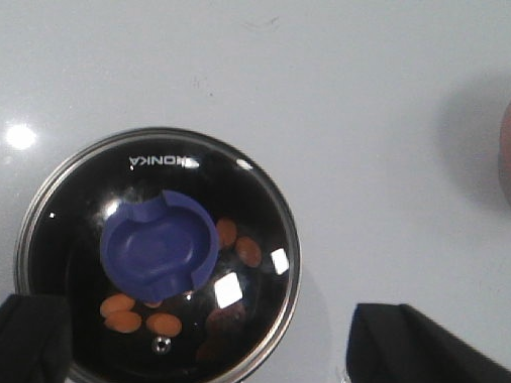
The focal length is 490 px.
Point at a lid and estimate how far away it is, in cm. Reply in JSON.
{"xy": [163, 232], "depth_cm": 26.1}
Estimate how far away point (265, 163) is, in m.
0.414
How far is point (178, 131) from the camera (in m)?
0.323
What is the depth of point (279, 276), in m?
0.301
